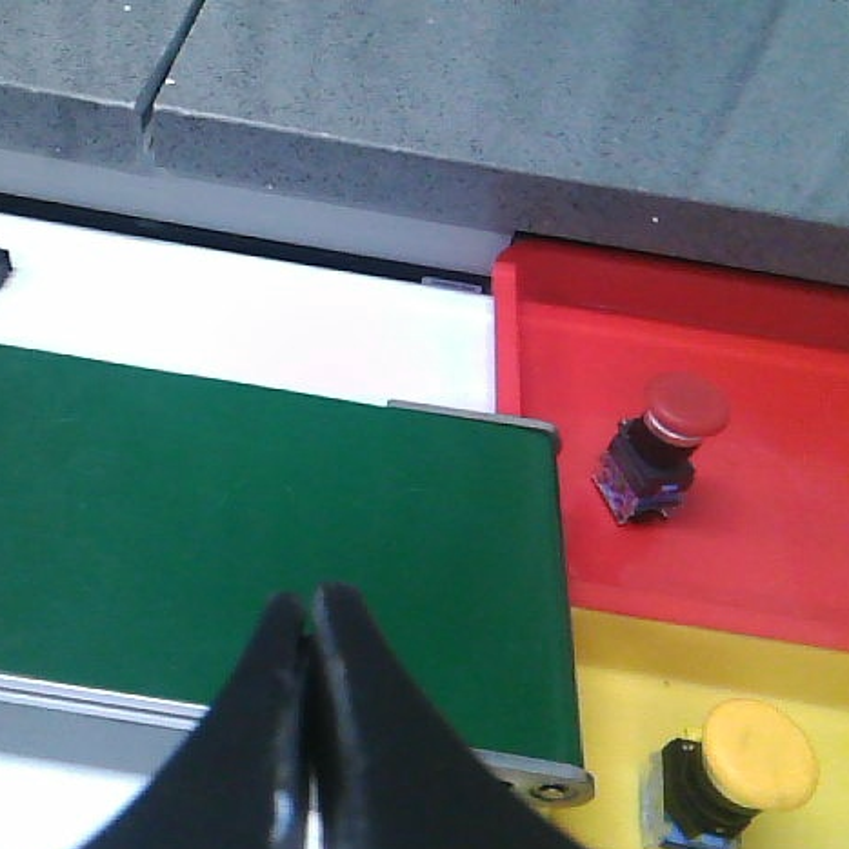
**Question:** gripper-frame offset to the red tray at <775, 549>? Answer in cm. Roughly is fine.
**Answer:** Using the gripper's own axes, the move from the fingertips to the red tray at <775, 549> is 23 cm right, 14 cm down and 28 cm forward.

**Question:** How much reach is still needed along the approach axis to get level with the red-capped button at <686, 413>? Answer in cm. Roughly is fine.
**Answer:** Ignoring sideways offset, the red-capped button at <686, 413> is ahead of the fingertips along the gripper's axis by 26 cm.

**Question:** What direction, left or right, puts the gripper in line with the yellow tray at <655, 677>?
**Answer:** In this image, the yellow tray at <655, 677> sits on the gripper's right.

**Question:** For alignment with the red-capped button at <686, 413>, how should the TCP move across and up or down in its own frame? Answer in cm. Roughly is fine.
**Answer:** The sideways and vertical offset from the gripper's axis to the red-capped button at <686, 413> is 17 cm right and 6 cm down.

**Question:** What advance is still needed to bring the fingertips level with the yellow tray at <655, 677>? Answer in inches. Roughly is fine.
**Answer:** To be level with the yellow tray at <655, 677>, the gripper must still advance 9 in.

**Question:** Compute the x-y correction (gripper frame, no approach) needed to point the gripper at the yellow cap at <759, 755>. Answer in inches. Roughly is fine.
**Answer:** Aligning the claw with the yellow cap at <759, 755> in the gripper's frame takes 6 in right and 5 in down.

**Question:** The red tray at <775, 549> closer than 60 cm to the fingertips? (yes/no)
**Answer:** yes

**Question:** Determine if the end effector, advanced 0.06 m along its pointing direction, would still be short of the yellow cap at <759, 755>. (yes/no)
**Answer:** yes

